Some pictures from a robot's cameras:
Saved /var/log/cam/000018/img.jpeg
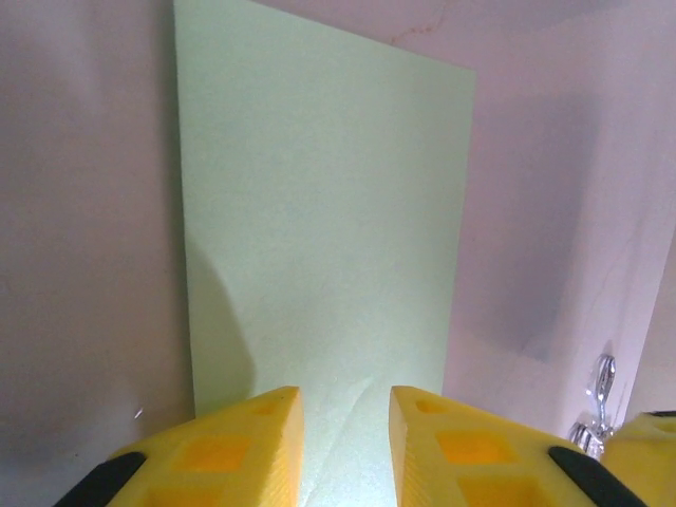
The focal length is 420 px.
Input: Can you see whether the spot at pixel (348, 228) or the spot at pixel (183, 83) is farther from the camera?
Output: the spot at pixel (348, 228)
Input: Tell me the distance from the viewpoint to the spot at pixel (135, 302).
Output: 7.1 centimetres
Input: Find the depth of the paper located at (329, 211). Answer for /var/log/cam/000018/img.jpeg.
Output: 9.8 centimetres
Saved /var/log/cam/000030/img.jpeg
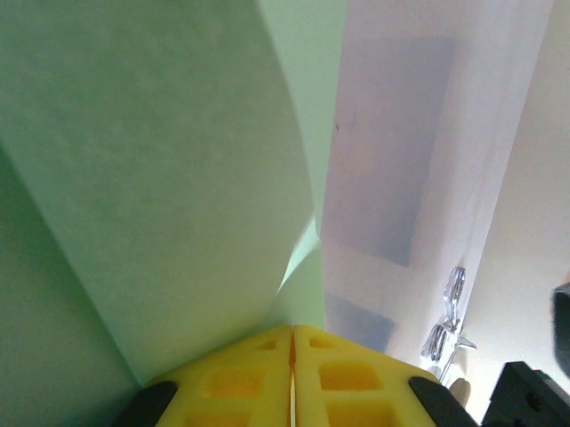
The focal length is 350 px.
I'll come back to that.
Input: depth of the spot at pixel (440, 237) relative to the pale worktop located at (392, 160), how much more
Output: 11.7 centimetres
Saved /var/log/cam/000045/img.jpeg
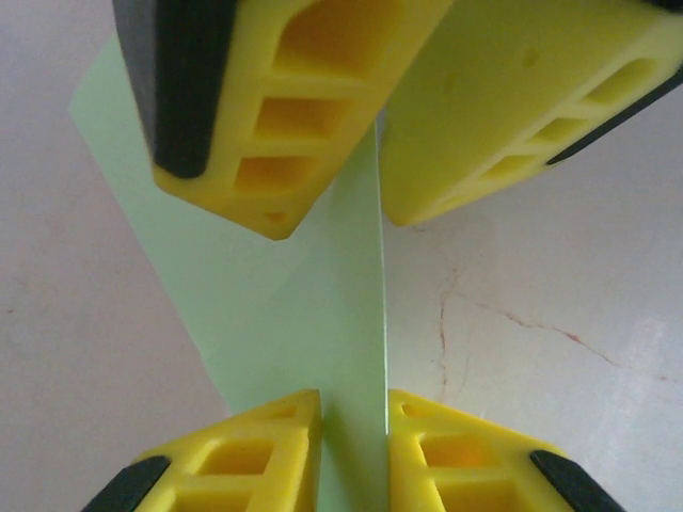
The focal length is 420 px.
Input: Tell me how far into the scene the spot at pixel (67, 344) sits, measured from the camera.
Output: 12.5 centimetres
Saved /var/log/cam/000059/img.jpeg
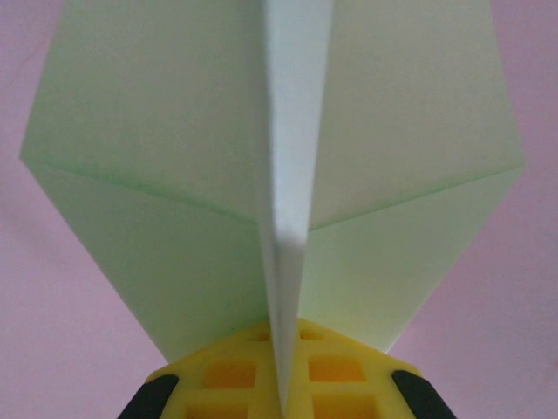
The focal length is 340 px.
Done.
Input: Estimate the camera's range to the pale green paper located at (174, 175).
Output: 11.2 centimetres
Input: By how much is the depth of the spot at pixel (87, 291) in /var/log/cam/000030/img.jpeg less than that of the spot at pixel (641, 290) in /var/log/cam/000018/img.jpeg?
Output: 37.3 centimetres
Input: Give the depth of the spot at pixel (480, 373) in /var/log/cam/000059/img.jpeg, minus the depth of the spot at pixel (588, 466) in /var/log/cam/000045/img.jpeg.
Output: 4.5 centimetres
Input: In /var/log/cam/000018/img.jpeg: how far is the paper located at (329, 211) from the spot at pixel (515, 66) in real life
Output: 9.7 centimetres
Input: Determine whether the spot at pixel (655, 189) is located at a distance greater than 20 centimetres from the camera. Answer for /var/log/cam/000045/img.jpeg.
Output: no
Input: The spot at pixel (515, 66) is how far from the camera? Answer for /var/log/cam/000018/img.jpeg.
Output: 14.4 centimetres
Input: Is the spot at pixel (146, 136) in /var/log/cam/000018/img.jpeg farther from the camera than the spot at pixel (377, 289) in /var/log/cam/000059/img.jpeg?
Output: no
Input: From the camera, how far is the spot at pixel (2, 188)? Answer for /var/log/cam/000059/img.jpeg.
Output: 12.0 centimetres
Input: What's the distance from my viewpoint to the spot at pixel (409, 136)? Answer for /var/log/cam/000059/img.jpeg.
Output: 13.0 centimetres
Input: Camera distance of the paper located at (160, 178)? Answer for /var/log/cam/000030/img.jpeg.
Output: 5.6 centimetres
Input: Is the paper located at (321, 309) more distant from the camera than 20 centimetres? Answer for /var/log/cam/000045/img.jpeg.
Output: no
